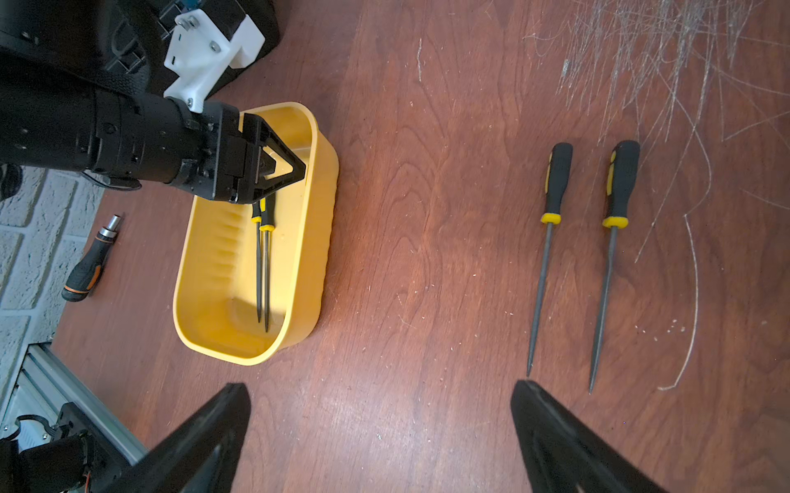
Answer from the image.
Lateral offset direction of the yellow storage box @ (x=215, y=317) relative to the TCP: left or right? left
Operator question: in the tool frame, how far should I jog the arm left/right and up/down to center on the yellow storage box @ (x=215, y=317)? left 19.8 cm / down 13.2 cm
